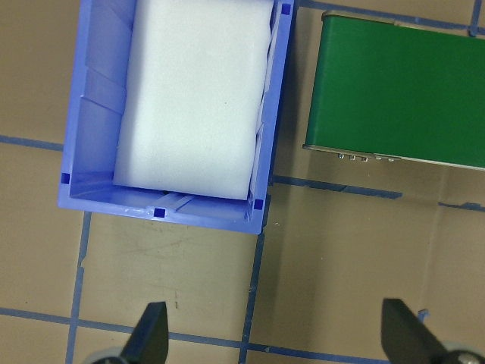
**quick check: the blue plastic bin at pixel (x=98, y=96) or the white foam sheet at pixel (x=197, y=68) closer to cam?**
The blue plastic bin.

